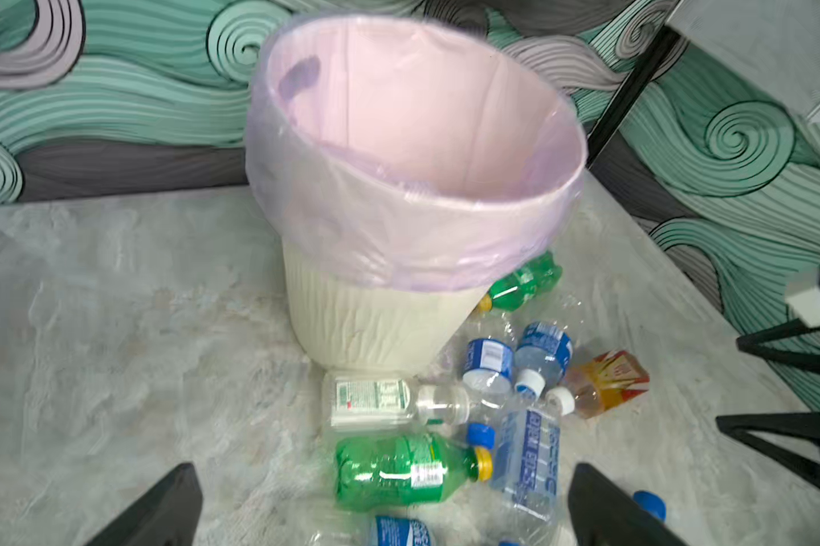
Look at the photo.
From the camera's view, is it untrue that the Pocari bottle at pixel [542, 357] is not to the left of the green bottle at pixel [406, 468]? No
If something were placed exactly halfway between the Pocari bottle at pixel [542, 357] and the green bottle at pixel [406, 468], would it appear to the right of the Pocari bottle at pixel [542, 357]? No
